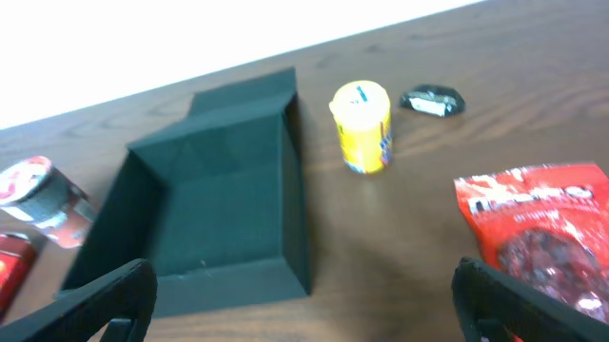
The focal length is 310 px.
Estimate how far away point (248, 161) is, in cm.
39.6
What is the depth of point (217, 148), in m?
0.380
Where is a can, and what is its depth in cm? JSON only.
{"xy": [360, 104], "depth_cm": 29.8}
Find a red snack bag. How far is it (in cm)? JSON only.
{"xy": [536, 210], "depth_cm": 24.9}
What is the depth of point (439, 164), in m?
0.341
